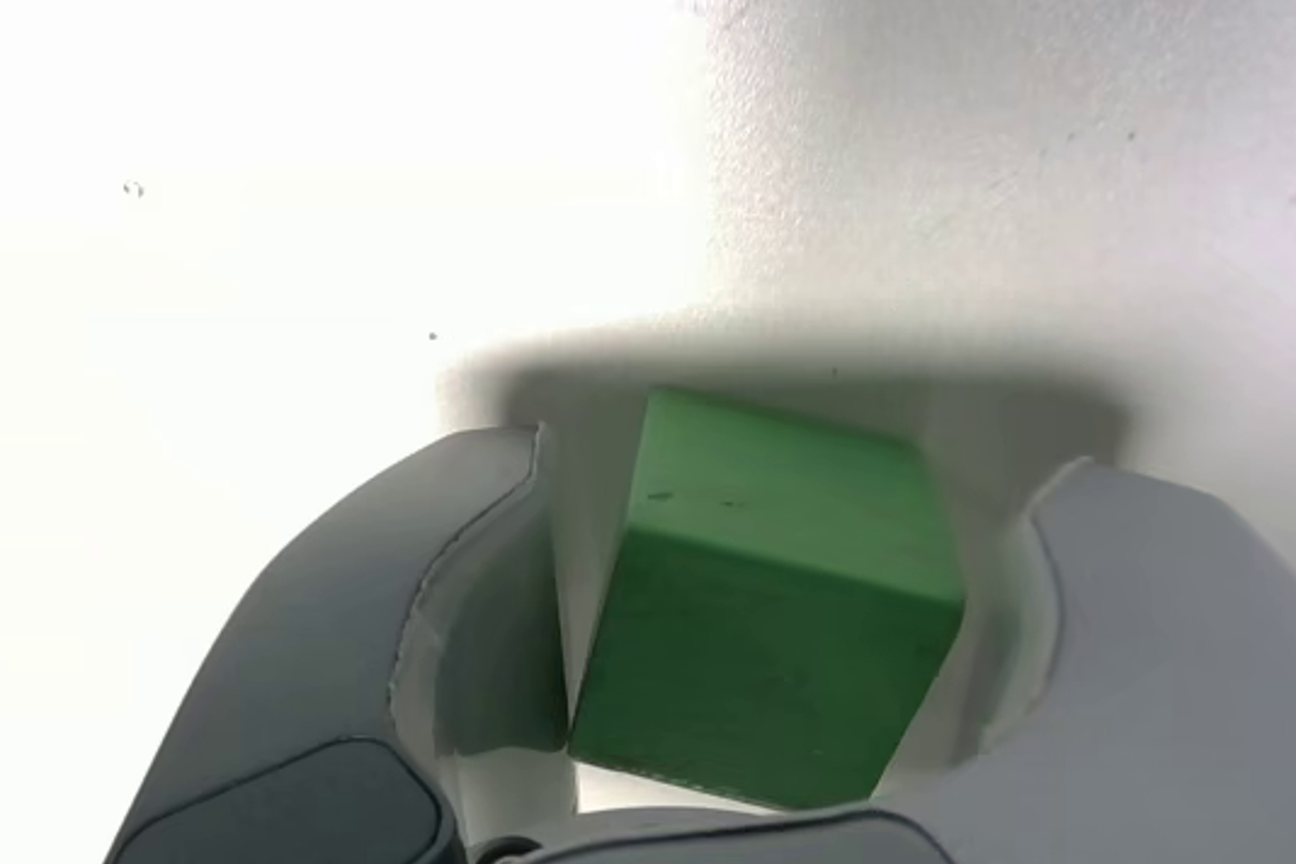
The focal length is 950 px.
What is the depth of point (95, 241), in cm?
14.3
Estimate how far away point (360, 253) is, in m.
0.136
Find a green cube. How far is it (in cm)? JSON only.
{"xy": [765, 598], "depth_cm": 10.7}
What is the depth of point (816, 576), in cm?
10.5
